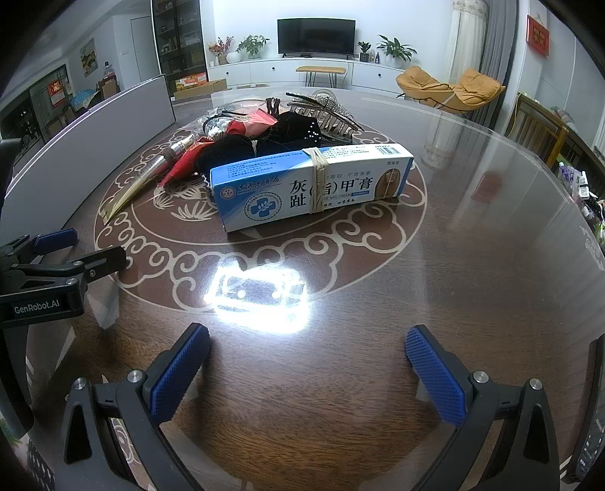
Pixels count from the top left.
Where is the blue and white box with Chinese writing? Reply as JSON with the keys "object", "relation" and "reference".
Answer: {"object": "blue and white box", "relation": "on", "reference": "table"}
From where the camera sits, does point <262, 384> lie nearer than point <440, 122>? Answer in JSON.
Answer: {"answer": true}
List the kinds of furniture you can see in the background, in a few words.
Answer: White cabinet, small low table, tan chair, wooden chair, shelving
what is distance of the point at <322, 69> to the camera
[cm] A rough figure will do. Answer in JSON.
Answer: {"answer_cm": 174}
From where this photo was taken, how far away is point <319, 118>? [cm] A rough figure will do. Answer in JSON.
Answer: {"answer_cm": 21}
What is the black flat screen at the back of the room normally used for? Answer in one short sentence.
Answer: It is normally used for watching TV shows and videos.
